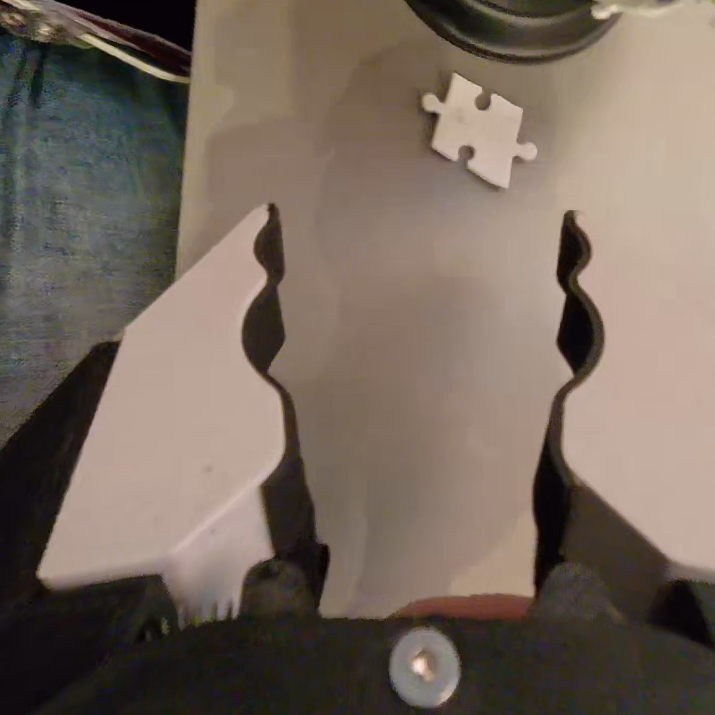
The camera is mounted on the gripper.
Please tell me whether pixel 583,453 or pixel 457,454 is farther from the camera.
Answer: Pixel 457,454.
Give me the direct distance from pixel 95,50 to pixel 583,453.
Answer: 23.4 cm.
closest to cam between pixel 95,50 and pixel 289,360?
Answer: Pixel 289,360.
